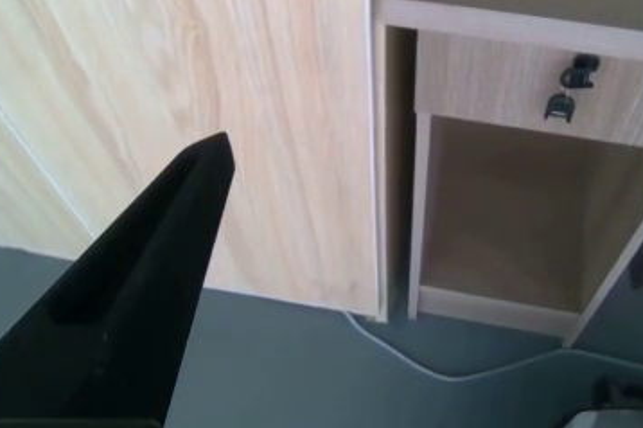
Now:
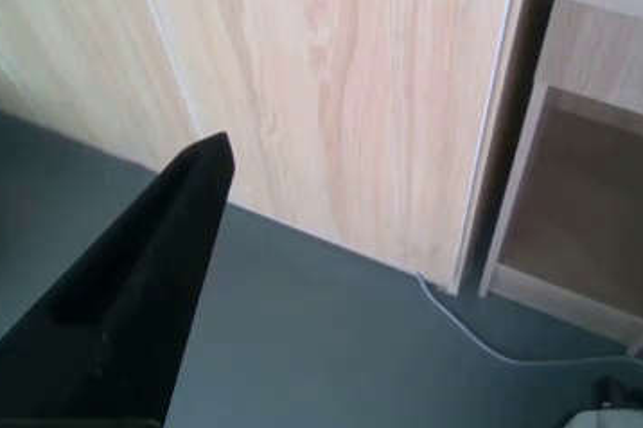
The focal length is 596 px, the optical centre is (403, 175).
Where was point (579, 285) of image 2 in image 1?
[504, 291]
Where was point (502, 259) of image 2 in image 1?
[424, 281]
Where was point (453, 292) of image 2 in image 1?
[382, 320]
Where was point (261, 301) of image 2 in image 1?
[181, 371]
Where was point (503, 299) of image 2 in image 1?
[433, 316]
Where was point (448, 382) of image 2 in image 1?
[391, 415]
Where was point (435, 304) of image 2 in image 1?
[367, 337]
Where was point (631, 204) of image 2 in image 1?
[542, 198]
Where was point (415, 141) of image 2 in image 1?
[307, 187]
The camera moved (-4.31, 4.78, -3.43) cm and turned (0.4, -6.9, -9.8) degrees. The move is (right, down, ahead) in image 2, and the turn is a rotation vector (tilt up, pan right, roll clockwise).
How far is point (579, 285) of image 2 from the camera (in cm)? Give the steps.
Same point in image 1: (504, 291)
Lens distortion: small
Without the rotation = (504, 291) rotated by (-0.4, 6.9, 9.8) degrees = (557, 321)
Disparity in y = 321 - 285 = 36 px
Pixels from centre = 321 - 175 = 146 px
Depth = (focal length * move down - pixels from centre * move ahead) / disparity = (596 * 4.78 - 146 * (-3.43)) / 36 = (2848.88 - (-500.78)) / 36 = 3349.66 / 36 = 93.0 cm
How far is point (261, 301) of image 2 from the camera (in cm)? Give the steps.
Same point in image 1: (181, 371)
Lens distortion: small
Without the rotation = (181, 371) rotated by (-0.4, 6.9, 9.8) degrees = (230, 335)
Disparity in y = 335 - 301 = 34 px
Pixels from centre = 335 - 175 = 160 px
Depth = (focal length * move down - pixels from centre * move ahead) / disparity = (596 * 4.78 - 160 * (-3.43)) / 34 = (2848.88 - (-548.8)) / 34 = 3397.68 / 34 = 99.9 cm
